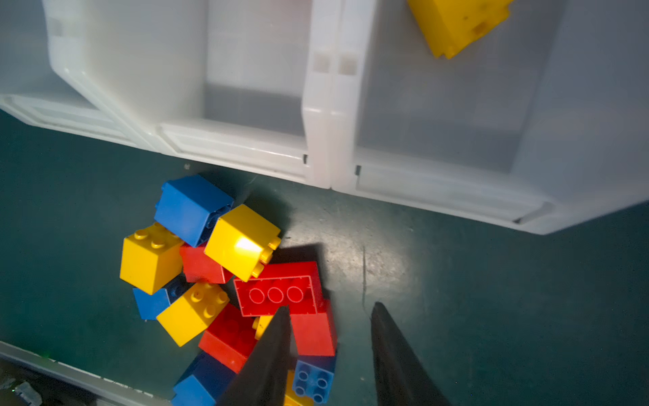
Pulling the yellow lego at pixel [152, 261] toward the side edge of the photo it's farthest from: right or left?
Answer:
Right
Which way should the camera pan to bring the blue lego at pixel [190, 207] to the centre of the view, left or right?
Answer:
Left
